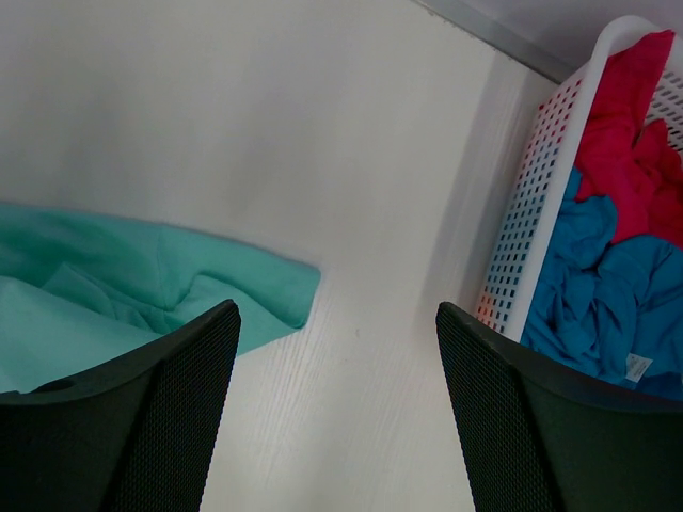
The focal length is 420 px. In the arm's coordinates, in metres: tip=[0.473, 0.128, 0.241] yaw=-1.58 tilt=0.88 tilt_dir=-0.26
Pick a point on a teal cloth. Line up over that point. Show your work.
Teal cloth: at (96, 285)
Where the gripper would land: (268, 268)
Gap right in the image ≈ -0.128 m
Gap up in the image ≈ -0.010 m
Image right, in the arm's axes = (cos(yaw), sin(yaw)) = (cos(-1.58), sin(-1.58)) = (-0.009, -1.000)
Image up, in the arm's axes = (-sin(yaw), cos(yaw)) = (1.000, -0.009)
Move = gap right × image right + gap up × image up = -0.128 × (-0.009, -1.000) + (-0.010) × (1.000, -0.009) = (-0.009, 0.128) m
New position = tip + move = (0.473, 0.128) + (-0.009, 0.128) = (0.464, 0.256) m
Distance to move = √((-0.009)² + 0.128²) = 0.128 m
Already lined up (within 0.02 m)? 0.128 ≥ 0.02, so no
